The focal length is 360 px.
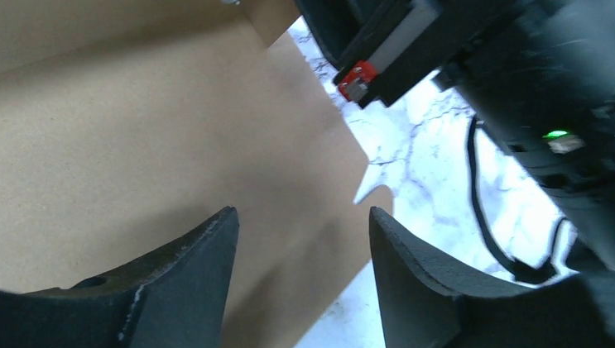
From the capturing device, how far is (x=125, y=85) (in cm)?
15.7

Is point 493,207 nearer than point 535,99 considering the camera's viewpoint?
No

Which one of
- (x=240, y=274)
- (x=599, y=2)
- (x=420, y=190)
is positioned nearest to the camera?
(x=599, y=2)

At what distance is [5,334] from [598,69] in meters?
0.128

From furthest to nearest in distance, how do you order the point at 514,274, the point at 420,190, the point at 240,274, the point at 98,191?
the point at 514,274, the point at 420,190, the point at 240,274, the point at 98,191

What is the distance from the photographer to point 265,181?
18.2 cm

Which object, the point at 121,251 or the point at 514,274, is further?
the point at 514,274

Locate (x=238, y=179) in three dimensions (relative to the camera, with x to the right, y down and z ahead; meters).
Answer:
(-0.033, 0.003, 0.175)

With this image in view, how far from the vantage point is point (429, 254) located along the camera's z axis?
93 mm

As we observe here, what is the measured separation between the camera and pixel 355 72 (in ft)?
0.409

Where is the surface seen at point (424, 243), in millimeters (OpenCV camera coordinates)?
(34, 20, 103)

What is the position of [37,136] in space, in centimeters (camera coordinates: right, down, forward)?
(-10.2, -1.4, 13.8)

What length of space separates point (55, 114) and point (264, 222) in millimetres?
98

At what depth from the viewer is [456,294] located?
0.188 ft

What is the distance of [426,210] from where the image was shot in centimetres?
23.6

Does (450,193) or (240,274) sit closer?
(240,274)

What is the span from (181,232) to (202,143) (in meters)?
0.042

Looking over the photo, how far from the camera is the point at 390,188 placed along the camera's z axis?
0.223 meters

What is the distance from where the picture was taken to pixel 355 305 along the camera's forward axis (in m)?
0.195

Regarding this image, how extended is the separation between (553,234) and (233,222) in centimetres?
30.3

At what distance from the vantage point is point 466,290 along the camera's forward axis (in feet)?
0.208

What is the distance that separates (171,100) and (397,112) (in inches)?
5.66

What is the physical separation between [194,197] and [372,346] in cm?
12.4
